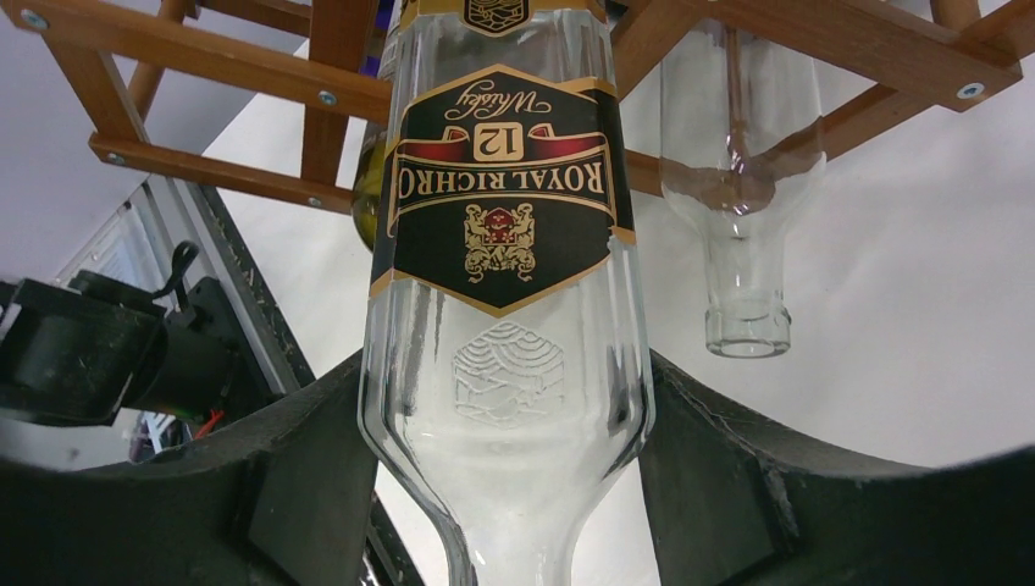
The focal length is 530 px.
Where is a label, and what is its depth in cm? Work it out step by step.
Pixel: (508, 204)
Endpoints: (384, 177), (630, 207)
Apparent span = √((630 − 384)² + (207 − 177)²) = 248 px
Real span ≈ 6.1 cm
Distance = focal length × real span / apparent span = 530 × 6.1 / 248 = 13.0 cm
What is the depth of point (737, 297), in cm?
20.1
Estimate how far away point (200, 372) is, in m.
0.372
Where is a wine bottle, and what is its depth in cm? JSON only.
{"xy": [508, 393], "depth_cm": 10.8}
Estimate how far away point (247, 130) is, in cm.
53.3
